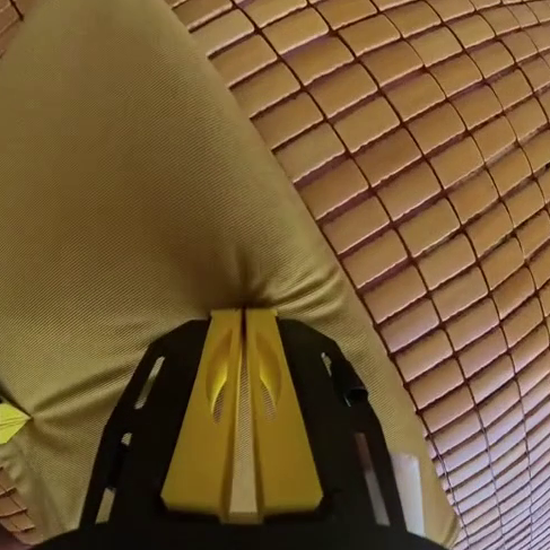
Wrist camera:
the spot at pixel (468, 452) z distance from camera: 9.3 inches.
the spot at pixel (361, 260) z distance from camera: 8.5 inches.
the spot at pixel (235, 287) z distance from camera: 7.2 inches.
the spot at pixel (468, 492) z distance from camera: 9.6 inches.
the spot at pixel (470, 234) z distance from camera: 8.4 inches.
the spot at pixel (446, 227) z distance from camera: 8.4 inches.
